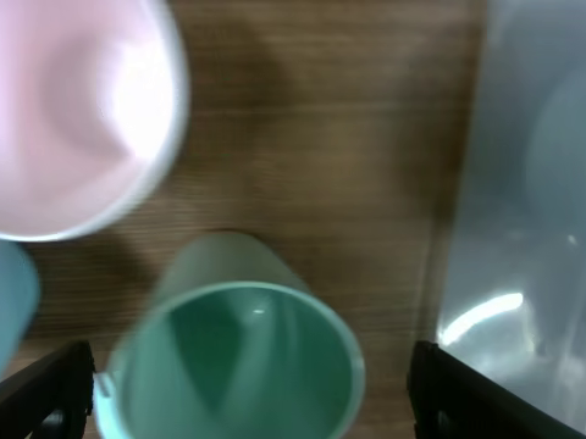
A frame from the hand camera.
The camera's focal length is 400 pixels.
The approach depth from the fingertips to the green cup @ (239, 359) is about 7 centimetres.
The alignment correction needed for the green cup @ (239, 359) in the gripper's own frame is 1 centimetre left and 7 centimetres down.
